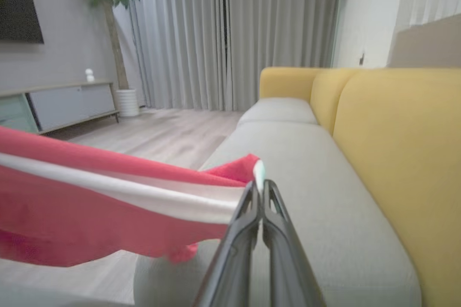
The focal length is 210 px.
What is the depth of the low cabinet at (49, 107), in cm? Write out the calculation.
Real size ~ 35.9 cm
Edges: (47, 87), (53, 130)
Size in the image = sqrt((53 - 47)**2 + (130 - 87)**2) = 43 px
Distance = focal length * real size / size in the image = 210 * 35.9 / 43 = 175.3 cm
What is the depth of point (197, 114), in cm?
305.5
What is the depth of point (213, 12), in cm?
283.7
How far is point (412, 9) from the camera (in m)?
1.137
